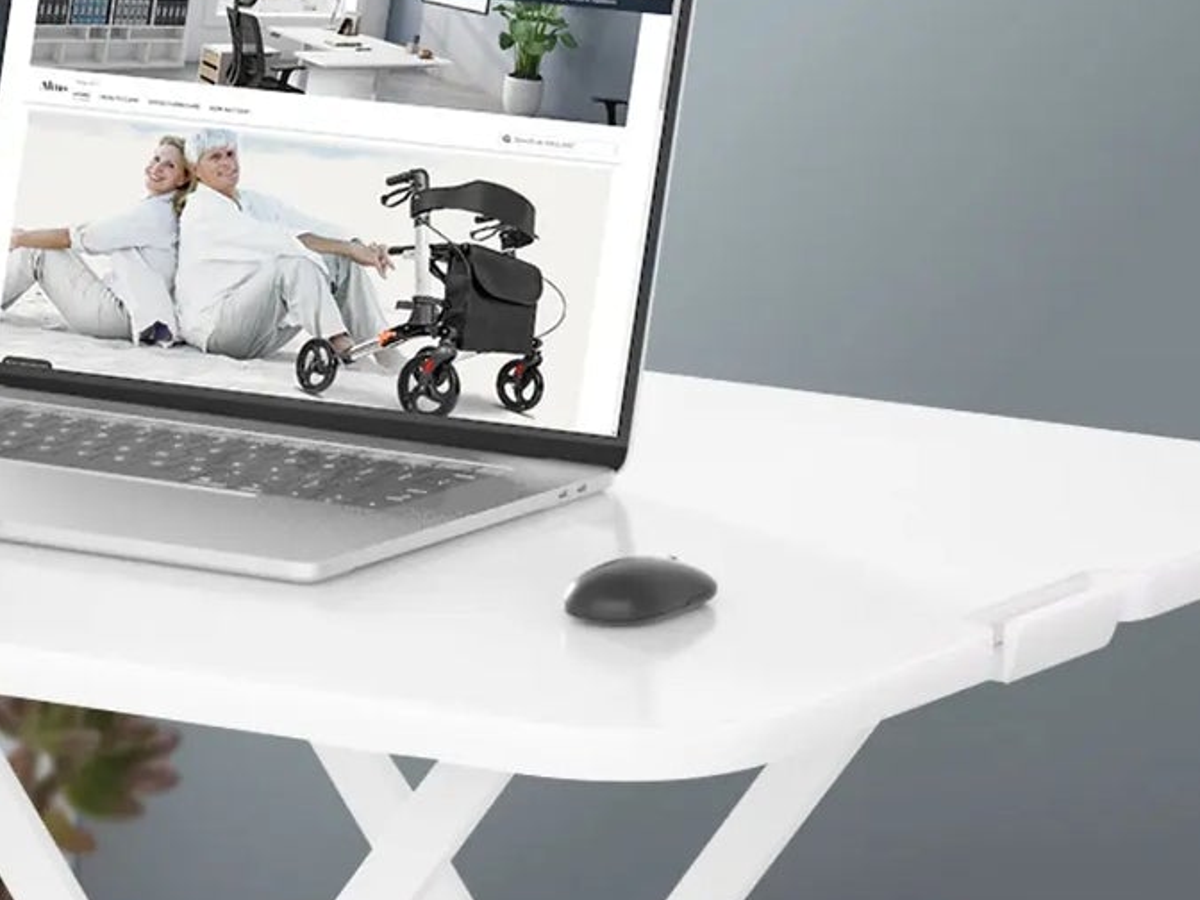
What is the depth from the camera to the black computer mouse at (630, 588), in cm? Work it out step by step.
Edges: (568, 592), (716, 592)
Physical size across the view ≈ 5.5 cm
Size in the image = 716 − 568 = 148 px
Focal length ≈ 7620 px
Distance from the camera = focal length × physical size ÷ size in the image = 7620 × 5.5 ÷ 148 = 283.2 cm
